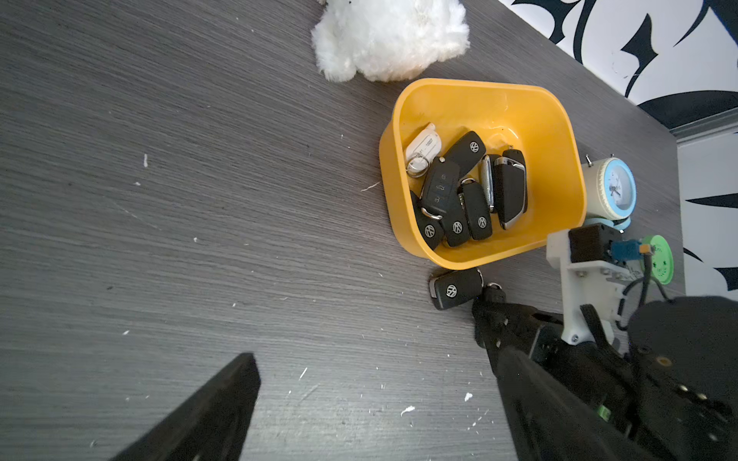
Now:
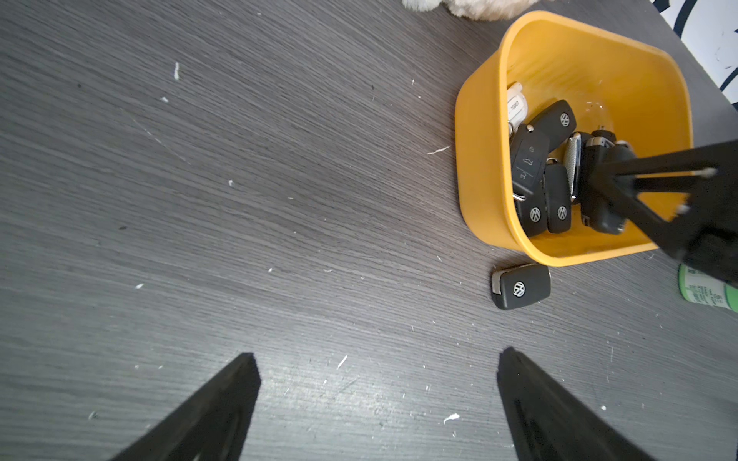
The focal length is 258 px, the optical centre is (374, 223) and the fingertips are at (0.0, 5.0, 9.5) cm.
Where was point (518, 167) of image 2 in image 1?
[433, 193]
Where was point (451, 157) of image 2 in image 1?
[381, 191]
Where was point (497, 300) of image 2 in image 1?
[436, 303]
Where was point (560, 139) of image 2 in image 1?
[473, 162]
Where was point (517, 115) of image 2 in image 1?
[432, 149]
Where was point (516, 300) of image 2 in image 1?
[450, 301]
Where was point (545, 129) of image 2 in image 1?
[455, 158]
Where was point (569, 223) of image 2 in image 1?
[491, 230]
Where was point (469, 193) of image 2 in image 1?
[395, 219]
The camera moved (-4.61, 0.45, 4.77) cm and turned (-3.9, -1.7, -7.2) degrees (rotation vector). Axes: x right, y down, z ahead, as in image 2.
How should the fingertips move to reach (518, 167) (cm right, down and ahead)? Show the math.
Same point in image 1: (433, 193)
Lens distortion: small
With the camera's turn undone = (433, 193) rotated by (3.9, 1.7, 7.2) degrees = (446, 183)
Parallax in x = 446 − 518 = -72 px
Pixels from centre = 446 − 374 = 72 px
Depth = (focal length × move right − pixels from centre × move ahead) ÷ parallax = (258 × (-4.61) − 72 × 4.77) ÷ (-72) = (-1189.38 − 343.44) ÷ (-72) = -1532.82 ÷ (-72) = 21.3 cm
Right of the camera ≈ 11.8 cm
Down from the camera ≈ -4.3 cm
Offset = (right, down, depth) − fingertips = (11.8, -4.3, 21.3) − (0.0, 5.0, 9.5) = (11.8, -9.3, 11.8) cm
Would the fingertips close on that exact spot? no
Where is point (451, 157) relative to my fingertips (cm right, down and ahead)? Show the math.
Same point in image 1: (381, 191)
Lens distortion: small
With the camera's turn undone = (381, 191) rotated by (3.9, 1.7, 7.2) degrees = (394, 175)
Parallax in x = 394 − 451 = -57 px
Pixels from centre = 394 − 374 = 20 px
Depth = (focal length × move right − pixels from centre × move ahead) ÷ parallax = (258 × (-4.61) − 20 × 4.77) ÷ (-57) = (-1189.38 − 95.4) ÷ (-57) = -1284.78 ÷ (-57) = 22.5 cm
Right of the camera ≈ 6.7 cm
Down from the camera ≈ -5.4 cm
Offset = (right, down, depth) − fingertips = (6.7, -5.4, 22.5) − (0.0, 5.0, 9.5) = (6.7, -10.4, 13.0) cm
Would the fingertips close on that exact spot? no
